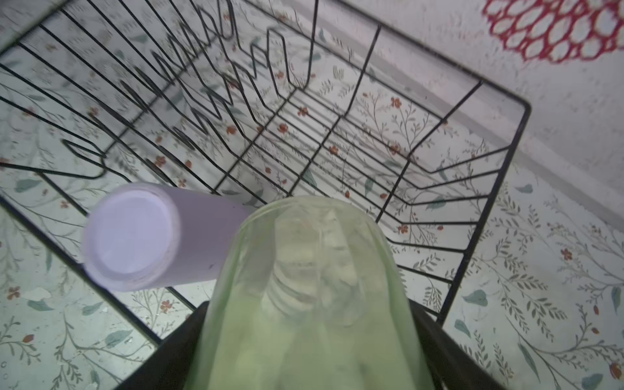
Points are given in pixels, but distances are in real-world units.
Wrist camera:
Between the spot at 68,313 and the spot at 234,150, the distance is 26.1 centimetres.
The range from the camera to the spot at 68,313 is 25.2 centimetres.
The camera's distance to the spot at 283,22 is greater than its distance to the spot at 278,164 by 6.5 centimetres.
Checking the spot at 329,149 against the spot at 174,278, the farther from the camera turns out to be the spot at 329,149.
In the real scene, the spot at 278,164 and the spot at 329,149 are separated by 7.6 centimetres, point to point.
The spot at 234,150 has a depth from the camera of 31.0 centimetres.
